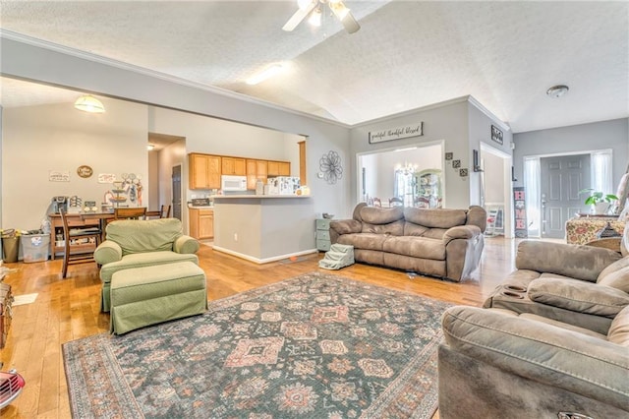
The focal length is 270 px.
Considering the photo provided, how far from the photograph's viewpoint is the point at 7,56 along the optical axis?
8.11 feet

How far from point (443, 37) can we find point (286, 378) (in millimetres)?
4533

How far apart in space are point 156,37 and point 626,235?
14.8 feet

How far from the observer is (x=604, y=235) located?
9.36 ft

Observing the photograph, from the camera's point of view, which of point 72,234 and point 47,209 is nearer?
point 72,234

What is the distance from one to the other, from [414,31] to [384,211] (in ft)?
8.85

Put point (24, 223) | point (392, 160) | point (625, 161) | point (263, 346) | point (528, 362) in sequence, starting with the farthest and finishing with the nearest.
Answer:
point (392, 160) → point (625, 161) → point (24, 223) → point (263, 346) → point (528, 362)

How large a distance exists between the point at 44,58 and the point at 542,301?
14.7ft

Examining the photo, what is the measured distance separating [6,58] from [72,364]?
281 cm

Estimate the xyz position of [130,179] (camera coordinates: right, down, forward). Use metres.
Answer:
(-3.94, -0.64, 5.73)

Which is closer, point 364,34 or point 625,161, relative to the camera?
point 364,34

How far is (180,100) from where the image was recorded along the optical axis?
3482 mm

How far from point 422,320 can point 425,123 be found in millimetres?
3701

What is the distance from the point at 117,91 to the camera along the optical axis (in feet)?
9.91

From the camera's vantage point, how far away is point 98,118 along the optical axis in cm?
535

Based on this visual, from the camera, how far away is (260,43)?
3592 millimetres

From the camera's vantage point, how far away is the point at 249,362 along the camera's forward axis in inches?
67.6

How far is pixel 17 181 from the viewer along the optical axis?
460 cm

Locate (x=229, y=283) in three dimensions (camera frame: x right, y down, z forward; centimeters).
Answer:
(-106, 93, 336)

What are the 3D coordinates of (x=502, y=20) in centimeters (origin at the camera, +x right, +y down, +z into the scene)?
(233, -234, 332)

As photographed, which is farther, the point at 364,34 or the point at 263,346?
the point at 364,34

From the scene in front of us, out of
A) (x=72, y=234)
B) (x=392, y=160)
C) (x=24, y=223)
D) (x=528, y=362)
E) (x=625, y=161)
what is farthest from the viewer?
(x=392, y=160)

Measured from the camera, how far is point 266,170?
841 centimetres
